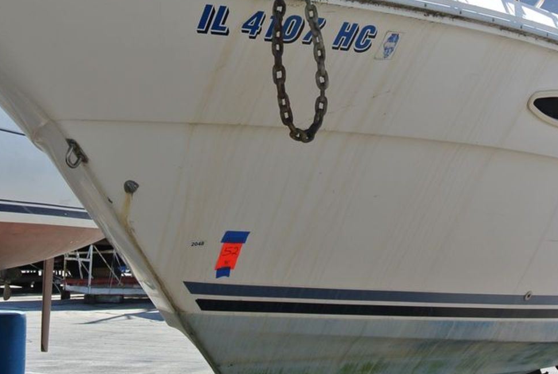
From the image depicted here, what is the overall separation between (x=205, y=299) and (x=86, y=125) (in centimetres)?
91

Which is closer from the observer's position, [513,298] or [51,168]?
[513,298]

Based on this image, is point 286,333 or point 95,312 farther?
point 95,312

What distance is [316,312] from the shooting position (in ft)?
13.5

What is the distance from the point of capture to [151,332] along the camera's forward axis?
1562cm

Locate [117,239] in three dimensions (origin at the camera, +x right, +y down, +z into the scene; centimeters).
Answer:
(-73, 24, 414)

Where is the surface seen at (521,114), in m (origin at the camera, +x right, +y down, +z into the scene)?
(1.17, -0.35, 4.31)

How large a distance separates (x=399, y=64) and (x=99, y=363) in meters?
8.53

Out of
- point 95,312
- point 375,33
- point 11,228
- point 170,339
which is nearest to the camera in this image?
point 375,33

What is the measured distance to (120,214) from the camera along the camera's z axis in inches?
156

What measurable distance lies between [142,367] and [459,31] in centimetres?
799

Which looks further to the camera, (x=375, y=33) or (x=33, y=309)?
(x=33, y=309)

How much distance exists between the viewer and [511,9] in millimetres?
4395

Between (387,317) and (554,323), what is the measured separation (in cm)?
109

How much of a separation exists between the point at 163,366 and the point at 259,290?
295 inches

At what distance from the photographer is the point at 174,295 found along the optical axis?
13.2 feet

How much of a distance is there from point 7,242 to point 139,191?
18.8 ft

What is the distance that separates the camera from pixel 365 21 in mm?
3893

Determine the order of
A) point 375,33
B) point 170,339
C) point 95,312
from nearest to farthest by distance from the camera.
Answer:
point 375,33 → point 170,339 → point 95,312

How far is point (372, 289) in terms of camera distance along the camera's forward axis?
13.7 feet

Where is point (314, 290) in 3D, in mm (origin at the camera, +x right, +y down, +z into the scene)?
(164, 469, 4107)

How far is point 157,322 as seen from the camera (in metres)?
17.8

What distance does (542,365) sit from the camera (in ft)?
16.7
